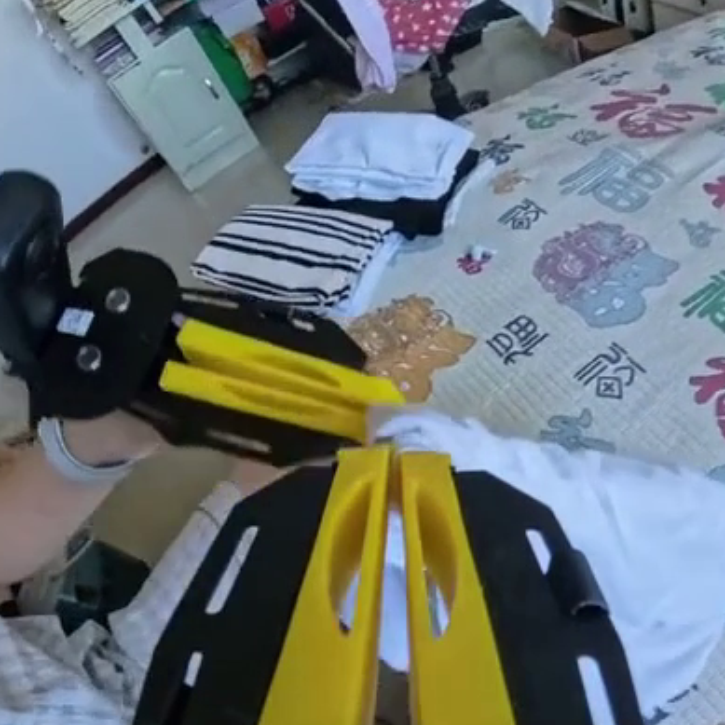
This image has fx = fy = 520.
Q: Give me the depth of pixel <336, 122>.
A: Somewhere near 31 in.
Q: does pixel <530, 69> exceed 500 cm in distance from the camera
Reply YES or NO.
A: NO
